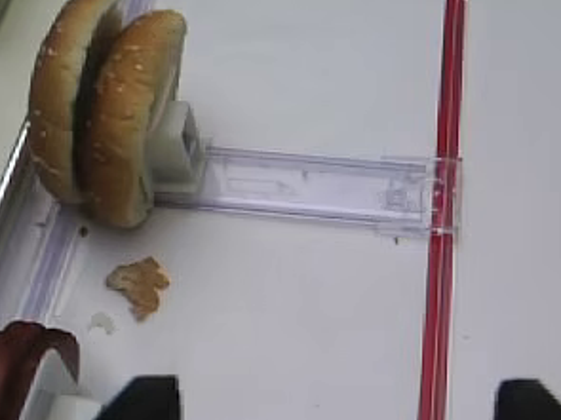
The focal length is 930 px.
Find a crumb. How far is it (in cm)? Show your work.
Position in the image: (141, 280)
Opposite edges: (125, 298), (161, 266)
Apparent size = √((161 − 125)² + (298 − 266)²) = 48 px
Physical size ≈ 1.9 cm
Distance = focal length × physical size ÷ apparent size = 930 × 1.9 ÷ 48 = 36.8 cm
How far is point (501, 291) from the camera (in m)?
0.38
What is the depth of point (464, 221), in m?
0.40
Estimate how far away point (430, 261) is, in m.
0.39
